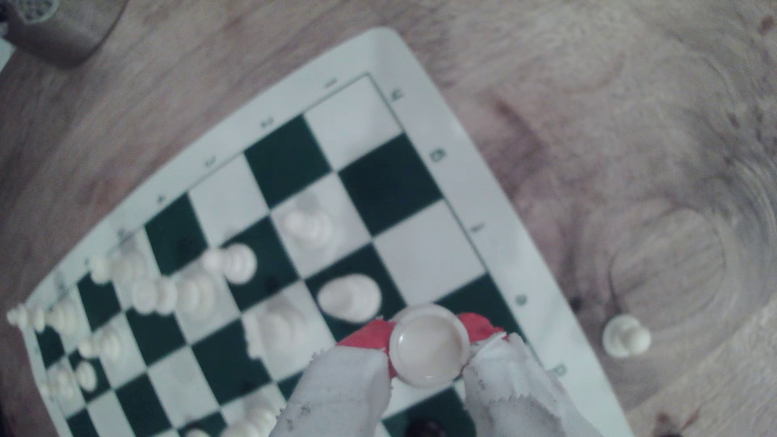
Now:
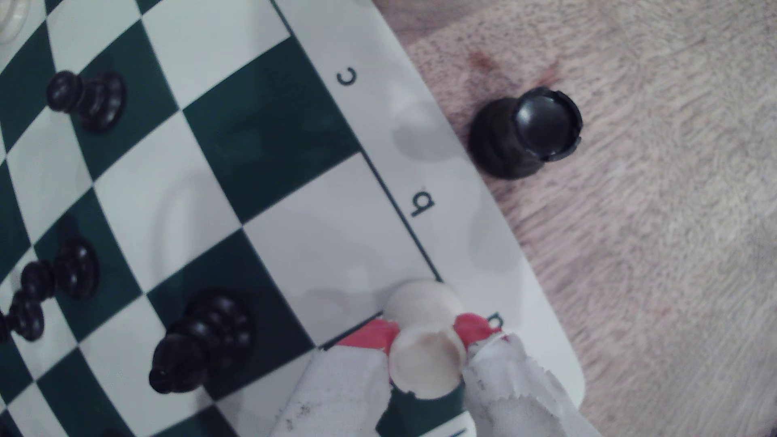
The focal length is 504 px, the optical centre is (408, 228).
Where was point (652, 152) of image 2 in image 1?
out of view
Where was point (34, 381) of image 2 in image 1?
out of view
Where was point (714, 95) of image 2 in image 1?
[760, 411]
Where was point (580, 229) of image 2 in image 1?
out of view
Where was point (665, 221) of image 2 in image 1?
out of view
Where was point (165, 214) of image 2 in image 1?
out of view
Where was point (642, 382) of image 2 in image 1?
out of view
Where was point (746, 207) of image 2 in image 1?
out of view
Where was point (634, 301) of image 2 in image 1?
out of view
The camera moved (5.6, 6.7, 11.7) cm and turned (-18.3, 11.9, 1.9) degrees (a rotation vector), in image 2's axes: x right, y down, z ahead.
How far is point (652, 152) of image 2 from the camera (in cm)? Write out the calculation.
In image 1: out of view, so can't triangulate
Depth ≈ 11.9 cm
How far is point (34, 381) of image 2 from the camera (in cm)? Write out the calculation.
In image 1: out of view, so can't triangulate
Depth ≈ 12.1 cm
